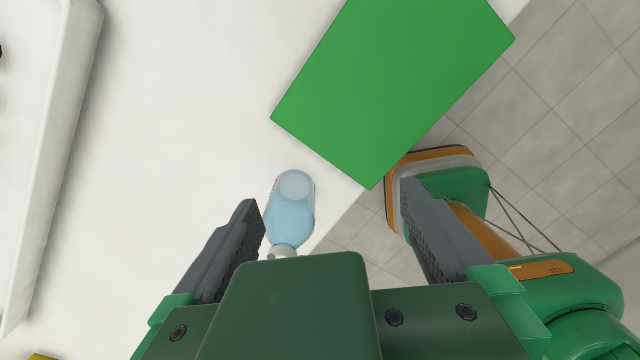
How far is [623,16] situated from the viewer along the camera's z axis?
1019mm

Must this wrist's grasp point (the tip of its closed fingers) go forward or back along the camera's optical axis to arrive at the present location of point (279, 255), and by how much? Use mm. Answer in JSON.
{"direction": "forward", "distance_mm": 71}

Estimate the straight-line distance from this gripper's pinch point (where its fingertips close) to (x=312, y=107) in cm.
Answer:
21.0

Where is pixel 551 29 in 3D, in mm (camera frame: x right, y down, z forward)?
(1036, -674, 1035)

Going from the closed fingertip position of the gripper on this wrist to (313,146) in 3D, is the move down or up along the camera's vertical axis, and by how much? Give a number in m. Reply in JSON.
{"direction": "up", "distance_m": 0.068}

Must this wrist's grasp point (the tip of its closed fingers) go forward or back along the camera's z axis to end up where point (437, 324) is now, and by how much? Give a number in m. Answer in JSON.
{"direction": "back", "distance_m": 0.101}

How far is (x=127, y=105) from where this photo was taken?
0.336m

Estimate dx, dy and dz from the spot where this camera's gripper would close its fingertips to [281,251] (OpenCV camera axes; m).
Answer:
(-0.044, 0.055, 0.075)

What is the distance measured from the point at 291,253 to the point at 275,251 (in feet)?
0.054

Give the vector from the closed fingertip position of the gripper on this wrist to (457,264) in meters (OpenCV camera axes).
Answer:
(0.044, 0.013, -0.075)

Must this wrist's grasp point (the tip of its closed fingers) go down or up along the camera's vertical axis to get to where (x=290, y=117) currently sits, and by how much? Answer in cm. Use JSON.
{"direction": "up", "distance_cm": 10.7}

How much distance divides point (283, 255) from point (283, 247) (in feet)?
0.038

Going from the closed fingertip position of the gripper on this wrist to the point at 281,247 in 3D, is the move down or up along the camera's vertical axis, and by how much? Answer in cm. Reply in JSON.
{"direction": "down", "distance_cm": 5.2}

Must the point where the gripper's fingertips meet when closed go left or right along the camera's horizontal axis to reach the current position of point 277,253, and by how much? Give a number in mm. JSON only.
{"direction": "left", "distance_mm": 48}

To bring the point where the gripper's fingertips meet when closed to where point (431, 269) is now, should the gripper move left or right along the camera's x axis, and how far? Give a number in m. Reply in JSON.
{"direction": "right", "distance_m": 0.045}

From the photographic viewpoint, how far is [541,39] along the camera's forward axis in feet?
3.447

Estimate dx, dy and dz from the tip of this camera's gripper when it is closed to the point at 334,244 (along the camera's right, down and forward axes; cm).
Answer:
(9.1, 41.1, 137.8)

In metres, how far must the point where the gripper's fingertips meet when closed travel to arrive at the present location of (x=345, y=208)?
0.266

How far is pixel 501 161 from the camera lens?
4.273ft

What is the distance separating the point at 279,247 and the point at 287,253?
11 mm
